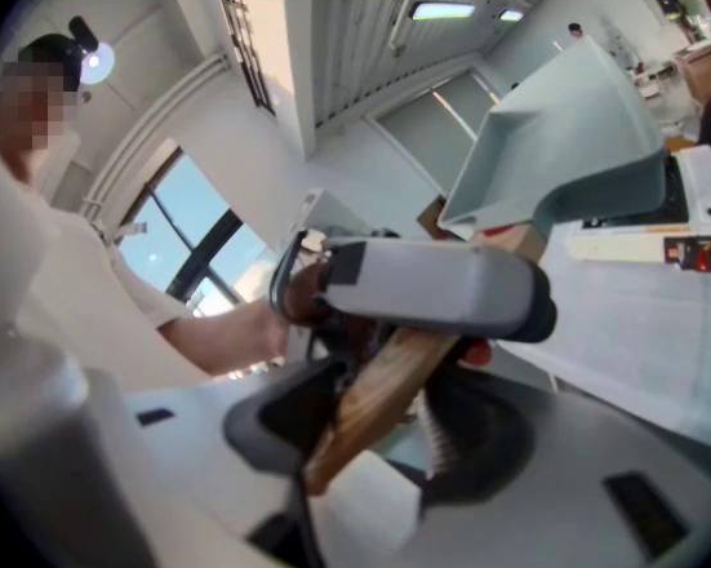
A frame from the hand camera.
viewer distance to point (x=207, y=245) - 2611 millimetres
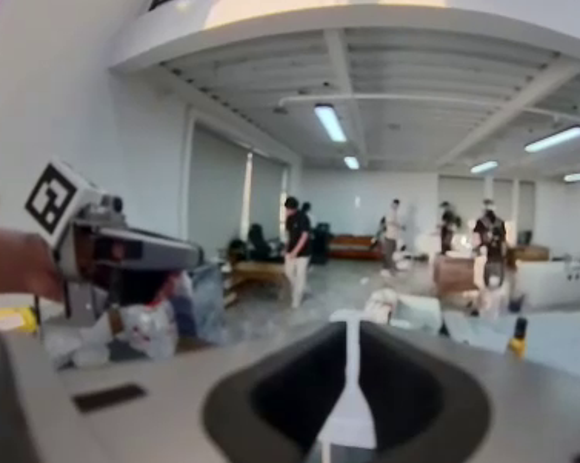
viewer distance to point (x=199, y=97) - 2784 millimetres
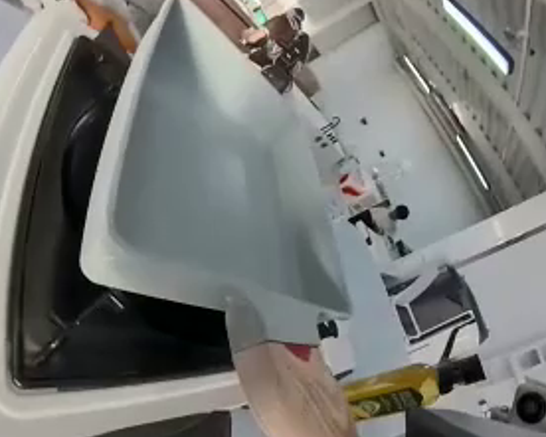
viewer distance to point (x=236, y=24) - 2974 millimetres
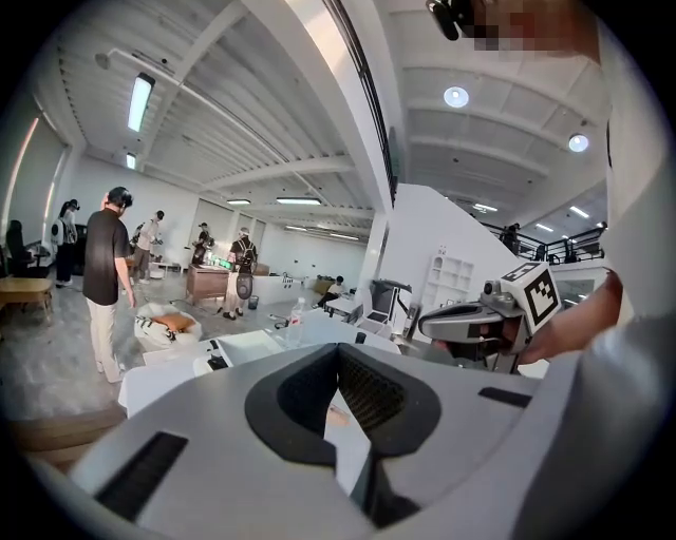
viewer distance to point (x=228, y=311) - 2670 millimetres
